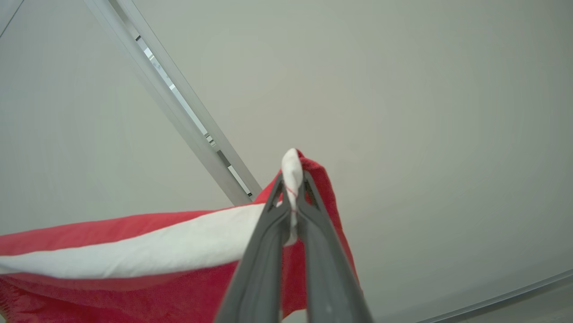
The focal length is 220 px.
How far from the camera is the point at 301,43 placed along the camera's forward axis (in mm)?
418

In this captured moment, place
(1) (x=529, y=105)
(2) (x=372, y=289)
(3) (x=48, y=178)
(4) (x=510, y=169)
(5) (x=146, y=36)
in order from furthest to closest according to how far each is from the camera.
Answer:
1. (3) (x=48, y=178)
2. (2) (x=372, y=289)
3. (5) (x=146, y=36)
4. (4) (x=510, y=169)
5. (1) (x=529, y=105)

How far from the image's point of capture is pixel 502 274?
1.584 ft

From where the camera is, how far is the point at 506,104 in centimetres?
39.0

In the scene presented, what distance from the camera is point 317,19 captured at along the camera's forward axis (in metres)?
0.40

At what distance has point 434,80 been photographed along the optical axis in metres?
0.40

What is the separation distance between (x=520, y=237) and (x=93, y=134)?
3.348 ft

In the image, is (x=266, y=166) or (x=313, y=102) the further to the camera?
(x=266, y=166)

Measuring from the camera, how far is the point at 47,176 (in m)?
0.60

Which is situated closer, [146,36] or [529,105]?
[529,105]

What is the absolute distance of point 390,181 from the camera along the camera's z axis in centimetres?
46.2

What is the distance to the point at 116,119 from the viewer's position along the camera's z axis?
522 mm

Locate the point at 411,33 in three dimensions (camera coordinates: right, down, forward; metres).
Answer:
(0.220, -0.225, 0.384)

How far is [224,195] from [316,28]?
40.7 cm

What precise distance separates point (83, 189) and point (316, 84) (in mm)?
675

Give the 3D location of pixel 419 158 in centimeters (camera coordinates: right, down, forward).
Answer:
(26.5, -0.5, 44.0)

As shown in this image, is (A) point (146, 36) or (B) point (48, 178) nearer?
(A) point (146, 36)

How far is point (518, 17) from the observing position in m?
0.35

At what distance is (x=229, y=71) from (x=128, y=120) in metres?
0.28

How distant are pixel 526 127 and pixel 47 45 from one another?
1052 millimetres

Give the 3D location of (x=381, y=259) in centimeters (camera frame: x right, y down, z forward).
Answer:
(22.2, 23.3, 51.8)

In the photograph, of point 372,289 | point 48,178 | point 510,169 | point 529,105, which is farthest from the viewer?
point 48,178

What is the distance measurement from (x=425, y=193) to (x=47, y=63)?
0.93 metres
